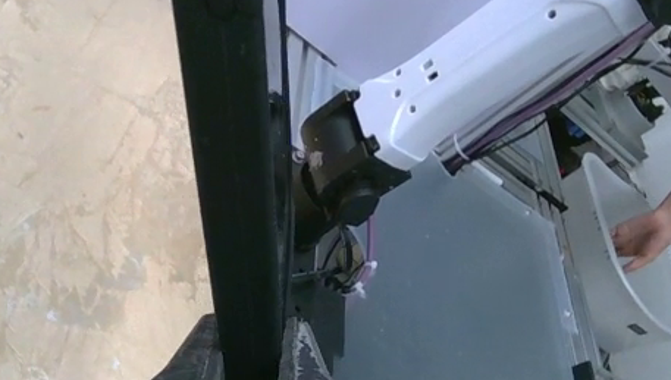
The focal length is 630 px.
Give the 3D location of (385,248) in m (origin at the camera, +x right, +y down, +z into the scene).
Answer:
(0.053, 0.065, 0.692)

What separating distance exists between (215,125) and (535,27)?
14.78 inches

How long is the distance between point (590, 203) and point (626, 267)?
0.13 metres

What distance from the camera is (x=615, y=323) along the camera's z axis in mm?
1091

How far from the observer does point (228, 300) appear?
10.2 cm

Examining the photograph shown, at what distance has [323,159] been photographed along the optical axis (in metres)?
0.51

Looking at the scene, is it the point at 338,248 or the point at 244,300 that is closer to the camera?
the point at 244,300

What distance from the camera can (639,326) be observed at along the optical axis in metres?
1.10

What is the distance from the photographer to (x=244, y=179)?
0.303 feet

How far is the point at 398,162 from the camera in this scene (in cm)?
49.2

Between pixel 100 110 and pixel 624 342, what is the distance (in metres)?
0.99

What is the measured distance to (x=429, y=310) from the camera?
2.259 ft

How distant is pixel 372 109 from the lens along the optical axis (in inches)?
19.32

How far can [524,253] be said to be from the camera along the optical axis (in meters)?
0.92

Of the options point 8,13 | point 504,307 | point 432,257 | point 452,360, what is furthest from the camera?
point 504,307

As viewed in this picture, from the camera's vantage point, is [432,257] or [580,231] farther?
[580,231]

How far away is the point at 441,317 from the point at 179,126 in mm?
347

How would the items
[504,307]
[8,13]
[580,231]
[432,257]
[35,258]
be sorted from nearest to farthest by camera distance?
[35,258] → [8,13] → [432,257] → [504,307] → [580,231]

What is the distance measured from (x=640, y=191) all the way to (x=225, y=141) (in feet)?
4.82

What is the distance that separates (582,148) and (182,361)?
1.35 m

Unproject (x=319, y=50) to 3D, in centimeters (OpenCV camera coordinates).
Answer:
(-2.2, -17.7, 81.9)

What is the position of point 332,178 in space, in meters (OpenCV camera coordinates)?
(-0.003, -0.009, 0.505)
